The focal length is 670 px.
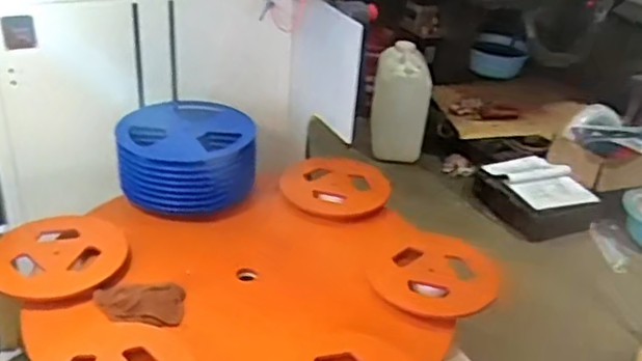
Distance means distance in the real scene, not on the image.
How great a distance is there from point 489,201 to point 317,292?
1445mm

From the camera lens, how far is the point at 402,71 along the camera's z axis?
107.99 inches

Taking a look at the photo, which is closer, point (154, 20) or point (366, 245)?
point (366, 245)

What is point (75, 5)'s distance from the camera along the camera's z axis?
1.577m

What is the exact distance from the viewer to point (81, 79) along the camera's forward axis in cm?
169.5

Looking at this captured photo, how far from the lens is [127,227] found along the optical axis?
149.5 cm

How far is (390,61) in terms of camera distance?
8.865ft

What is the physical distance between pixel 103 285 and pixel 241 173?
0.450m

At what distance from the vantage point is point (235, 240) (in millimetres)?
1489

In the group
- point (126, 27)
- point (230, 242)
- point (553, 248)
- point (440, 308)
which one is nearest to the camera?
point (440, 308)

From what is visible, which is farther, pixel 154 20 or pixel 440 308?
pixel 154 20

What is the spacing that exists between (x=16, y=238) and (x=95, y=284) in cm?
21.4

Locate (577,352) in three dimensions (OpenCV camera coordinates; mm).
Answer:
(723, 486, 1896)

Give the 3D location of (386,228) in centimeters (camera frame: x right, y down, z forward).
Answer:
(14.6, 10.7, 148.9)

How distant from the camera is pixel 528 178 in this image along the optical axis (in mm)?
2522

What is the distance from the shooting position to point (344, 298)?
1377mm

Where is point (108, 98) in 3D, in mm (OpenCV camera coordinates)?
(-555, -216, 1753)

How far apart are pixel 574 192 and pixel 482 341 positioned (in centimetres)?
92.2

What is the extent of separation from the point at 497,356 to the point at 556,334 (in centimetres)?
21.3

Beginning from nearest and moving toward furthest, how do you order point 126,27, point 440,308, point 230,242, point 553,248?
point 440,308 → point 230,242 → point 126,27 → point 553,248

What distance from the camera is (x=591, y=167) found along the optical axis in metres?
2.461

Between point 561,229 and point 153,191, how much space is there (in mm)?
1569

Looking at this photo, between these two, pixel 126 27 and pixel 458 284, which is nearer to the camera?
pixel 458 284
